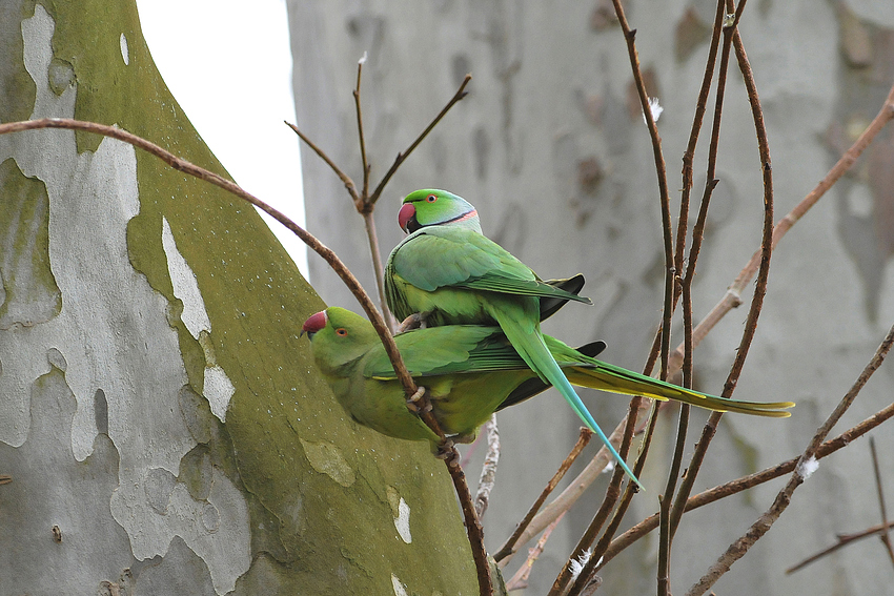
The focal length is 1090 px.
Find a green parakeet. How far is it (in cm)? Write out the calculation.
Pixel: (467, 374)
Edge pixels: (316, 362), (791, 404)
Span in pixels = √((791 − 316)² + (404 − 362)²) = 477 px
Physical span ≈ 39.0 cm
Depth = focal length × physical span ÷ span in pixels = 1090 × 39.0 ÷ 477 = 89.1 cm
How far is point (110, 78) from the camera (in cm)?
97.8
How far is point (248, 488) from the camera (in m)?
0.934
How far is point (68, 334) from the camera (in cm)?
91.9
